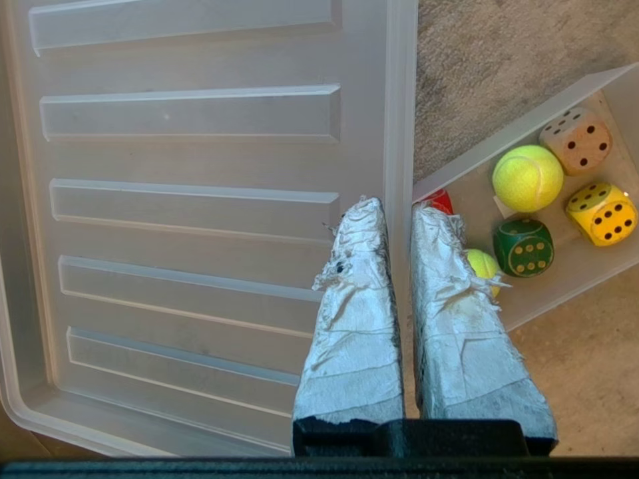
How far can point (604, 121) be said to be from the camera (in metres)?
0.398

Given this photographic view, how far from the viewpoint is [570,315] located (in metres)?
0.491

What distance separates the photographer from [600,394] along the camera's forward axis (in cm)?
53.4

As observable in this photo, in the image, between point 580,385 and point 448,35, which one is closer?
point 448,35

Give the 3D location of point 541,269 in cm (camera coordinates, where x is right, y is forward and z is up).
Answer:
(22.7, 41.9, -3.0)

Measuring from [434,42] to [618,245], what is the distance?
0.906 ft

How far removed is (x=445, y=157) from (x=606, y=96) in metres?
0.162

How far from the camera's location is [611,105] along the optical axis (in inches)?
15.41

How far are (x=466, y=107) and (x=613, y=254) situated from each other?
0.210m

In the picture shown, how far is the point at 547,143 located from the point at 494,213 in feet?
0.310

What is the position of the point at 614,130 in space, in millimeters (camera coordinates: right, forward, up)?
(295, 401, 110)

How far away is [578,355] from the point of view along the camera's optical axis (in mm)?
513

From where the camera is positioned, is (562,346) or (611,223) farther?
(562,346)

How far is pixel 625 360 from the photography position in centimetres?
50.9

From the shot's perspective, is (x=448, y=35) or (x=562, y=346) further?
(x=562, y=346)

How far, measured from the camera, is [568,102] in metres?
0.362

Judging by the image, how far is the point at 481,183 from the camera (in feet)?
1.458

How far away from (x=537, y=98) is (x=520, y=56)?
0.143 feet

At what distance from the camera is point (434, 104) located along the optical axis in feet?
1.386

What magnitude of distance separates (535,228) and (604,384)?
279 mm

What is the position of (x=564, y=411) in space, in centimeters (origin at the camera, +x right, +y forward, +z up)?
(33.3, 55.1, -23.5)
